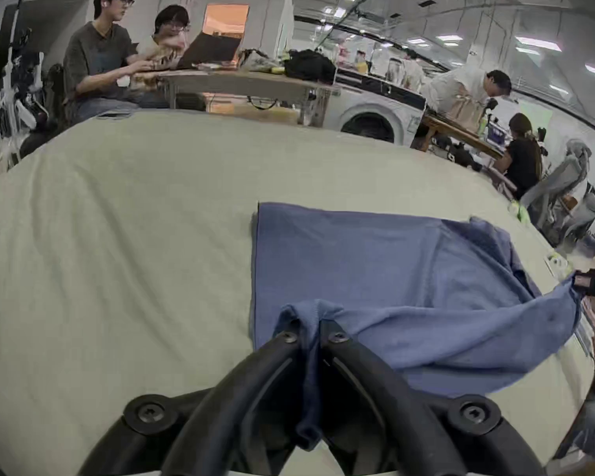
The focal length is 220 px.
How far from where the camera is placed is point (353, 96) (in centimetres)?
100.6

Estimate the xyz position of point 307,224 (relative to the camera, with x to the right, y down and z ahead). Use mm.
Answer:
(13, -18, 309)

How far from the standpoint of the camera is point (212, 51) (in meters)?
0.85

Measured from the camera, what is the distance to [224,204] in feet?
1.08

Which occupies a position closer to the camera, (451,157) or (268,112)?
(268,112)

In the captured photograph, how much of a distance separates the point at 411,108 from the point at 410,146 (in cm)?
25.8

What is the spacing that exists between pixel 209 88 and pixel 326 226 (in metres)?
1.04

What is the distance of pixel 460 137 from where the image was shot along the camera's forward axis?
1.09m

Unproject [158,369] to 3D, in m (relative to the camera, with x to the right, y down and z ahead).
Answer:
(-0.119, 0.113, 0.147)

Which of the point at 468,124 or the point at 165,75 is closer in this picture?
the point at 165,75

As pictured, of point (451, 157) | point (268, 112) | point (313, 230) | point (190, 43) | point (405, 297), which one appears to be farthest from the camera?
point (451, 157)

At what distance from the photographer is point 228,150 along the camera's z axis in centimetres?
49.2

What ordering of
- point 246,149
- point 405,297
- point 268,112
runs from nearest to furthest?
point 405,297, point 246,149, point 268,112

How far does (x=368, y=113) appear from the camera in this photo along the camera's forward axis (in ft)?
3.54

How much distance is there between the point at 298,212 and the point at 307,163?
239 mm

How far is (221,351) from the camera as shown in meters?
0.17

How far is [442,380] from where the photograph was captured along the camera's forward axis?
14.7cm

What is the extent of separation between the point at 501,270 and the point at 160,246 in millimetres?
564

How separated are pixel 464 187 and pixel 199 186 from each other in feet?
2.87

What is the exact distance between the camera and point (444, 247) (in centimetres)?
33.8

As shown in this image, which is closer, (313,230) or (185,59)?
(313,230)

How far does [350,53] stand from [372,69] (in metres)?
0.28

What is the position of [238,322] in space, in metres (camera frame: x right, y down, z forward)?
(-0.057, 0.080, 0.199)
